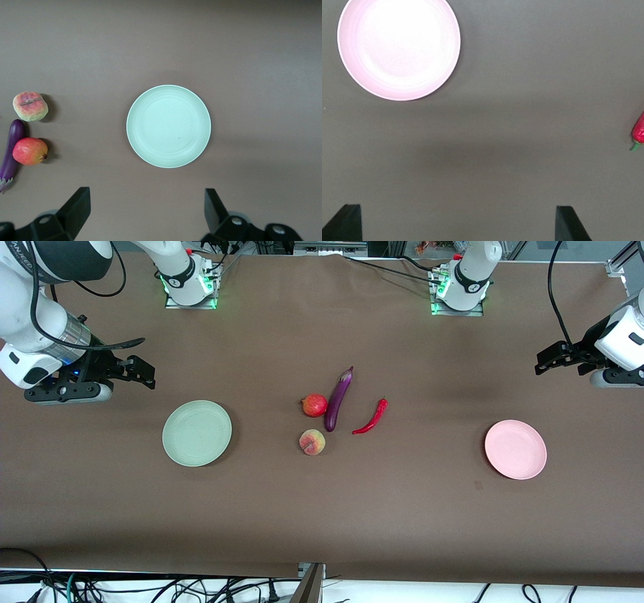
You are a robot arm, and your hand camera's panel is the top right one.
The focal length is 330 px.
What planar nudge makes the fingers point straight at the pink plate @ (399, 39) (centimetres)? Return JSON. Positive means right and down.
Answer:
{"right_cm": -12.5, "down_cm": -11.1}
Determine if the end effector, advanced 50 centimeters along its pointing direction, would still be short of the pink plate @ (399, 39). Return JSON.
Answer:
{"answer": false}
